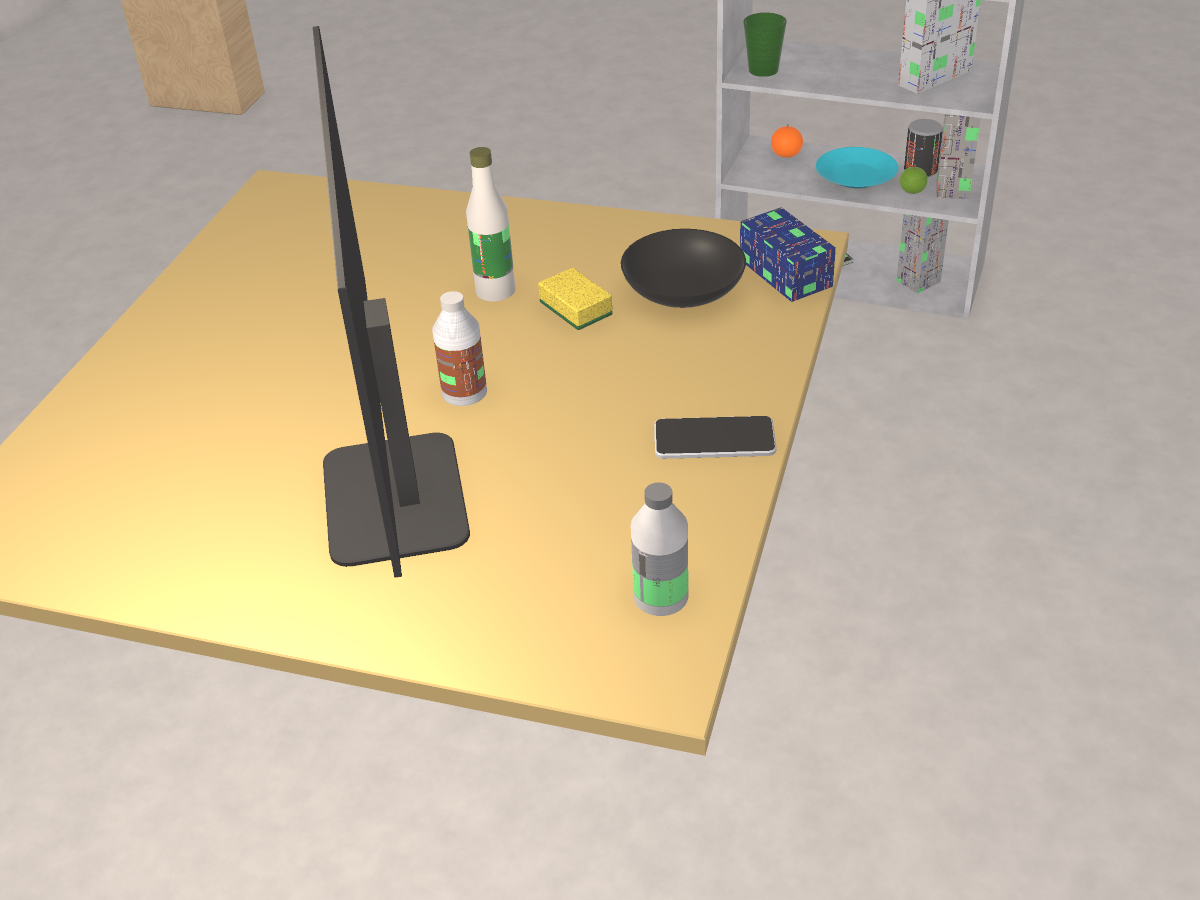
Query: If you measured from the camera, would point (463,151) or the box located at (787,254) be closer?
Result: box located at (787,254)
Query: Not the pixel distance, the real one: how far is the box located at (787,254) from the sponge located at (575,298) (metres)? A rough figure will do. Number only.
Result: 0.3
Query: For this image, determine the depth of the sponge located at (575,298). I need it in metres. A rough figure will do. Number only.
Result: 2.0
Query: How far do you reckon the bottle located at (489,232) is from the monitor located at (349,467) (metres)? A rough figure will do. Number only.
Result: 0.4
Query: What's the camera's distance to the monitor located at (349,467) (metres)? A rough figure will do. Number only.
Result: 1.8
